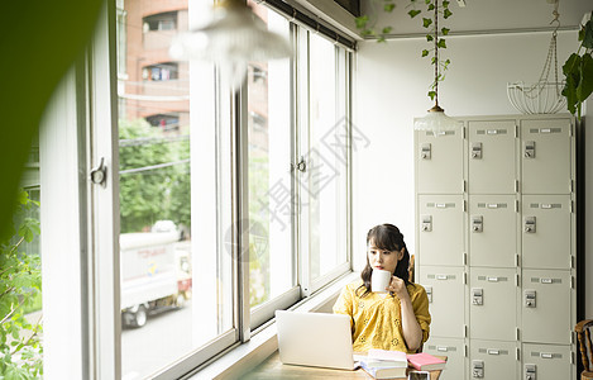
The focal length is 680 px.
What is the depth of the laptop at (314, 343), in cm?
275.2
